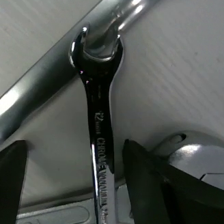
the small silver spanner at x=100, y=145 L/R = right
